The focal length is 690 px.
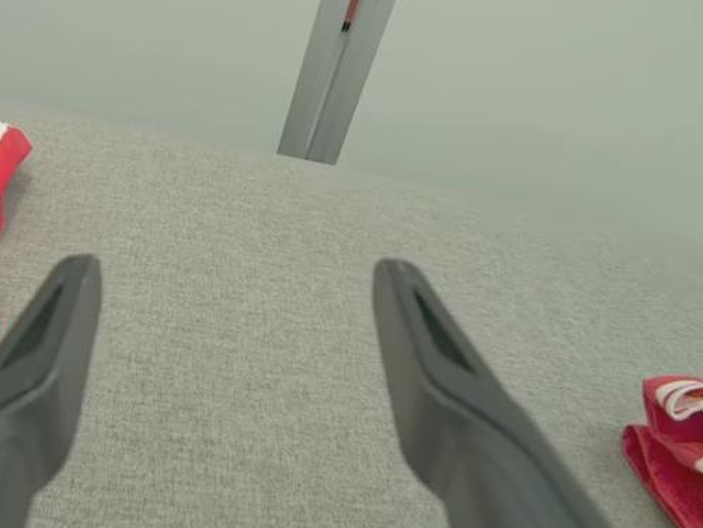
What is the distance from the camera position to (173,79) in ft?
2.425

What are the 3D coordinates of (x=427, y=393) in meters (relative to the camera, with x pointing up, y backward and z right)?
(-0.015, -0.084, 0.008)

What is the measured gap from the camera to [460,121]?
84.2cm

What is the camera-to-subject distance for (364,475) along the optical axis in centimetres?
25.6

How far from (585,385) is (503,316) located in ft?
0.170

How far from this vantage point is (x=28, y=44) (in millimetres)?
681

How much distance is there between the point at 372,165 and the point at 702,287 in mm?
417

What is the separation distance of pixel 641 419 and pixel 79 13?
63.0cm

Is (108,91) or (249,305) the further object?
(108,91)

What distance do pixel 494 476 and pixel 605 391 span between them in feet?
0.982

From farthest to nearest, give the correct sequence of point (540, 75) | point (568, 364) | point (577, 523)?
1. point (540, 75)
2. point (568, 364)
3. point (577, 523)

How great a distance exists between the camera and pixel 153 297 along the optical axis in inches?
11.60

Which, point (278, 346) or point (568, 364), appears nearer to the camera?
point (278, 346)

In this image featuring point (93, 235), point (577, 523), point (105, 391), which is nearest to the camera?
point (577, 523)

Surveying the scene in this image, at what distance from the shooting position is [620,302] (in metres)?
0.444

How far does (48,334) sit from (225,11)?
694mm

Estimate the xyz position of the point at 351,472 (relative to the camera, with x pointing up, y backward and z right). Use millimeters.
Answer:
(-75, -255, -1)

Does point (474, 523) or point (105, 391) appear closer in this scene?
point (474, 523)

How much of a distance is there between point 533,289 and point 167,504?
265 millimetres

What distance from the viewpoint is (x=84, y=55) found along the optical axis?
0.702 m

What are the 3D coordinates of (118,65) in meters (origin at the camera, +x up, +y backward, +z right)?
(0.220, -0.717, -0.254)

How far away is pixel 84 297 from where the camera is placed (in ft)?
0.301

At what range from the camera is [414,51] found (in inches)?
30.87
